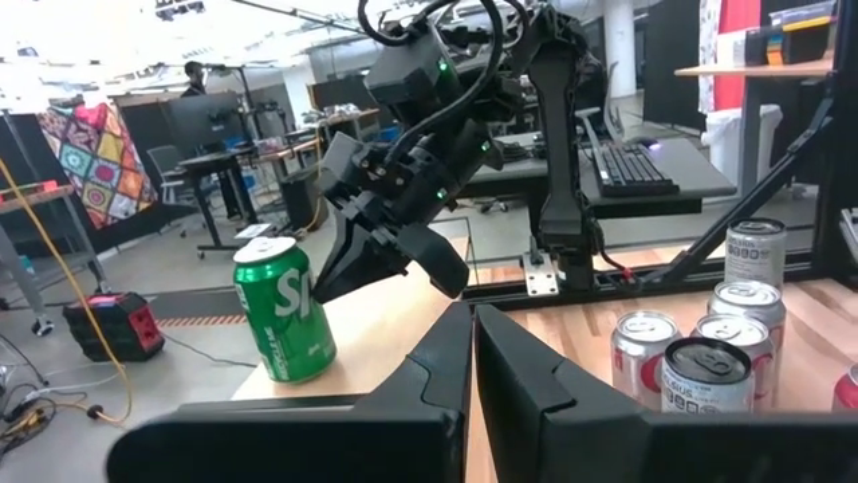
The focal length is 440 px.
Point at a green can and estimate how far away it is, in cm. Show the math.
Pixel: (272, 279)
Edges: (249, 319), (313, 299)
Apparent span = √((313 − 249)² + (319 − 299)²) = 67 px
Real span ≈ 5.4 cm
Depth = focal length × real span ÷ apparent span = 440 × 5.4 ÷ 67 = 35.5 cm
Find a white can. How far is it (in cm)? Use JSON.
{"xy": [707, 374], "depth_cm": 29.6}
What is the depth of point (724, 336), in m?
0.38
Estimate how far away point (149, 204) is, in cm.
539.1
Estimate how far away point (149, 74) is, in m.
4.79
